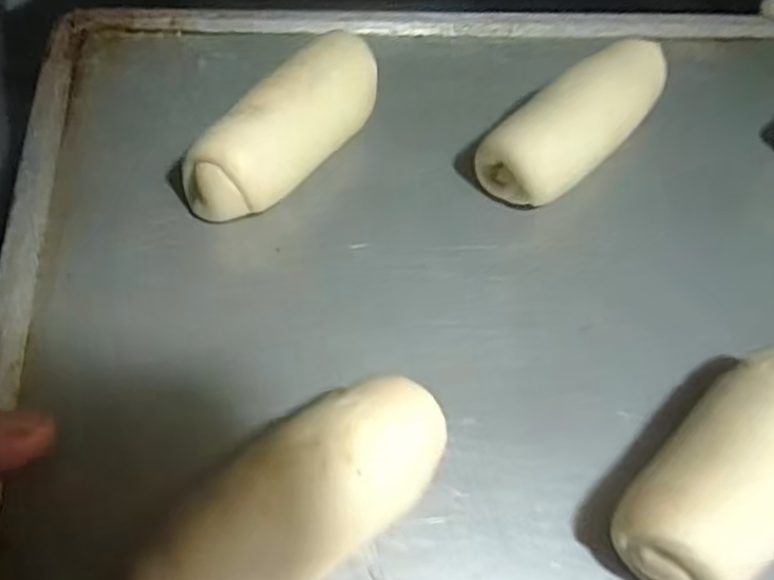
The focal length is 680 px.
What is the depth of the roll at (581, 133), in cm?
27.1
